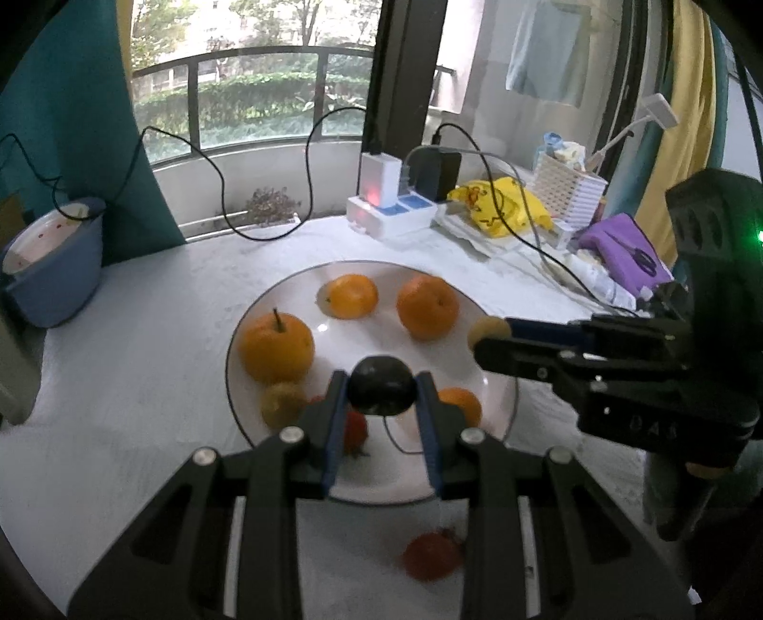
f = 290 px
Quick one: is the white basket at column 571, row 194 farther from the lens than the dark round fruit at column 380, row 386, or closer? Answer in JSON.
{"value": "farther"}

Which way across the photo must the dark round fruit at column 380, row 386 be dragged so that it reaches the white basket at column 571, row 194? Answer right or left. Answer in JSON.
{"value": "right"}

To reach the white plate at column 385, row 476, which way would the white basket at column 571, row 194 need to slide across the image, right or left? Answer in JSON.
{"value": "left"}

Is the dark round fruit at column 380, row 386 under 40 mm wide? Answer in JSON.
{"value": true}

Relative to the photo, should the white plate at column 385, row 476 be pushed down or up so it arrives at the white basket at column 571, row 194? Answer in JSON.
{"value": "up"}

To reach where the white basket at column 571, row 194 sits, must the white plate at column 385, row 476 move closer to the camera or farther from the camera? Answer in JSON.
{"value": "farther"}

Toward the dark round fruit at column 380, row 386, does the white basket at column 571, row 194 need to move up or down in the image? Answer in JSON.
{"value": "down"}

